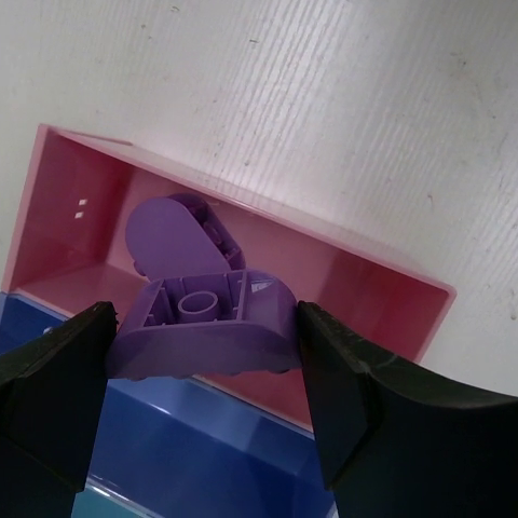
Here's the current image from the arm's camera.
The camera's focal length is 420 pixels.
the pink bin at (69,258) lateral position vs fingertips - left by 7.1 cm
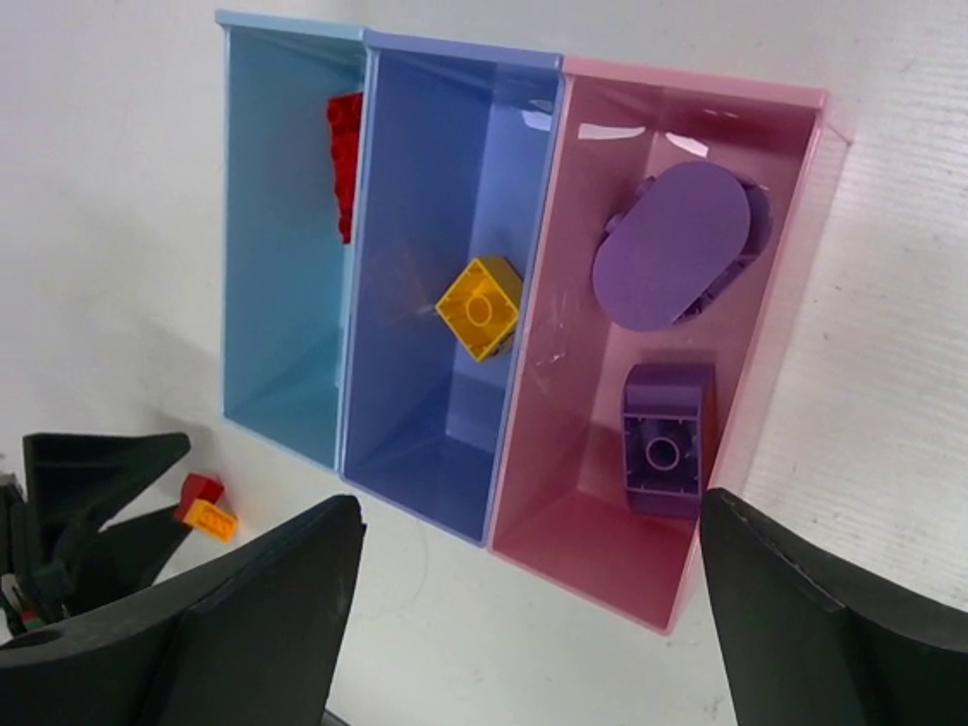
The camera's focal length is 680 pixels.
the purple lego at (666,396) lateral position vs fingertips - right by 4.8 cm
